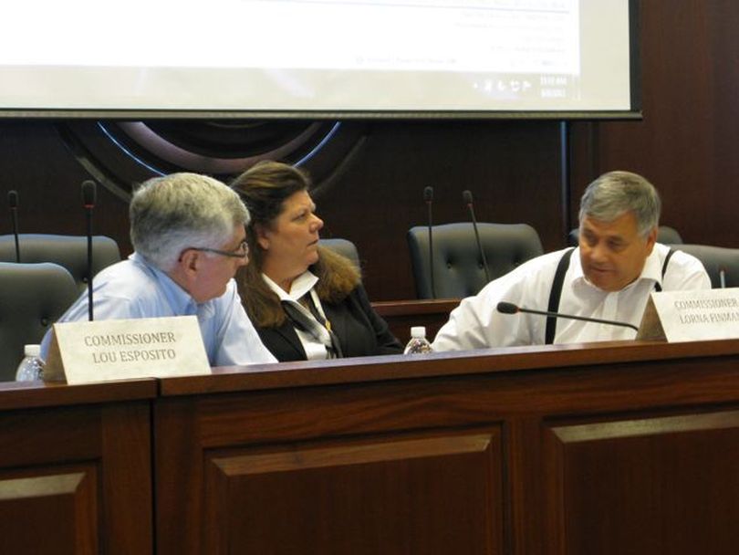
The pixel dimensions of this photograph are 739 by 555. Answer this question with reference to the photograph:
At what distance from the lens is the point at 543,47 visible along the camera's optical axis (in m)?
9.62

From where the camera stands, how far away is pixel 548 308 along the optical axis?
576 cm

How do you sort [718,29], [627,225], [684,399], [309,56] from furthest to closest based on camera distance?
[718,29]
[309,56]
[627,225]
[684,399]

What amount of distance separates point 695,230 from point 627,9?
157cm

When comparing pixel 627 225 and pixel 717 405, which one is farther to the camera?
pixel 627 225

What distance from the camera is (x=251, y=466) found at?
338 cm

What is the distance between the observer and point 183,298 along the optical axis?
4719mm

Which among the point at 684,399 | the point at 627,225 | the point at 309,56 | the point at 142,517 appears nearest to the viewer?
the point at 142,517

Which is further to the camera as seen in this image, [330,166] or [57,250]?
[330,166]

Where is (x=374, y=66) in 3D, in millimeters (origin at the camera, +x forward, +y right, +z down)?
(9164, 20, -853)

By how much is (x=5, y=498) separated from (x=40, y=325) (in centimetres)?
222

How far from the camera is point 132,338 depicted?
11.1 ft

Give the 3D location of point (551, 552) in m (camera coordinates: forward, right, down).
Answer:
(3.74, 0.30, 0.45)

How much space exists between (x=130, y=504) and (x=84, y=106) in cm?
525

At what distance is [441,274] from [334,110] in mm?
1364

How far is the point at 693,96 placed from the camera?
1095 cm

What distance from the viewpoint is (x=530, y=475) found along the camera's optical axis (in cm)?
373

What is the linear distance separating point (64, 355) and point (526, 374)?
0.87 metres

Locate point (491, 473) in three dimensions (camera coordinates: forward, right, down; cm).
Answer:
(368, 20, 32)

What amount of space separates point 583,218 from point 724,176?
5.62m

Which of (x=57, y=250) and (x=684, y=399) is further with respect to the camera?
(x=57, y=250)

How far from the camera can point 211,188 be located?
471cm

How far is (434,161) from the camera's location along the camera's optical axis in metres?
10.2
